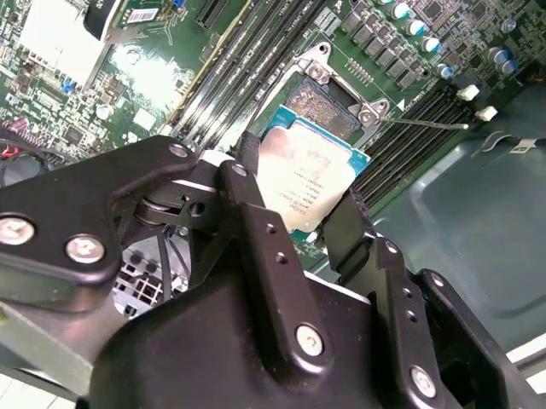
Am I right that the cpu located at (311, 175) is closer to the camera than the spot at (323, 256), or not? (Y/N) Y
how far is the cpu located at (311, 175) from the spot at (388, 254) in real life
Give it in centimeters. Approximately 4.8 cm
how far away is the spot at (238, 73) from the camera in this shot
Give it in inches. Approximately 8.8 in
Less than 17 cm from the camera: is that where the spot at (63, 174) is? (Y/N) Y
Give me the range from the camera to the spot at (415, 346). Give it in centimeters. Approximately 7.8 cm
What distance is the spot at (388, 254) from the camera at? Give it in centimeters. Approximately 11.9 cm
